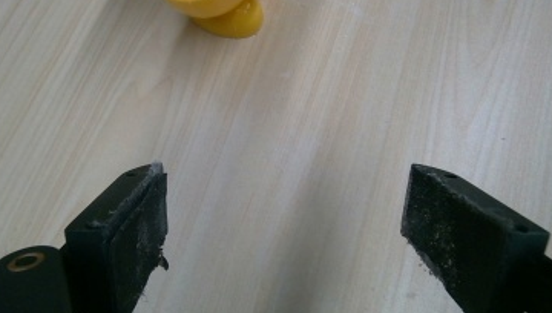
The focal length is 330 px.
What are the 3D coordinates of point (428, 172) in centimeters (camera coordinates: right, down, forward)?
(4.1, 0.4, 9.2)

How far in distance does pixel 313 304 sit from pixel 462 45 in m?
0.16

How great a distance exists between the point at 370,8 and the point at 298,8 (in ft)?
0.14

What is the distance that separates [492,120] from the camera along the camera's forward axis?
18.0 cm

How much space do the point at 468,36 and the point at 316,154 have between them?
111mm

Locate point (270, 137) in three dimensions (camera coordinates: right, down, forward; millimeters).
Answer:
(-3, -11, 185)

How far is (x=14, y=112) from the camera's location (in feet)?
0.66

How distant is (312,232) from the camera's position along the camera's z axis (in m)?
0.17

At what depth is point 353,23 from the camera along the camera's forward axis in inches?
7.97

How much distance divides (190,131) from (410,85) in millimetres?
125

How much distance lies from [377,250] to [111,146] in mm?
158

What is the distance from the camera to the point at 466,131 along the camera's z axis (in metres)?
0.18

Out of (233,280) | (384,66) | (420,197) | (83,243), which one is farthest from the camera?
(384,66)

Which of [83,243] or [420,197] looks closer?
[83,243]

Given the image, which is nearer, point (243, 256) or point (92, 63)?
point (243, 256)

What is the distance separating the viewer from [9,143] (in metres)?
0.20

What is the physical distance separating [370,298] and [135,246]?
124 mm

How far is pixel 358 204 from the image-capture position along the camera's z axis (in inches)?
6.78

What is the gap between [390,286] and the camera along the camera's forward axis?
0.526 feet

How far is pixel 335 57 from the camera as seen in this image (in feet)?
0.65

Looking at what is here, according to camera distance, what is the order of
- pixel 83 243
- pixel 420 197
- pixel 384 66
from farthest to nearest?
pixel 384 66, pixel 420 197, pixel 83 243

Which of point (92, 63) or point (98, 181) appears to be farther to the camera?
point (92, 63)

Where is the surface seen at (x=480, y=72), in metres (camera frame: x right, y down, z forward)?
(0.111, -0.046, 0.188)
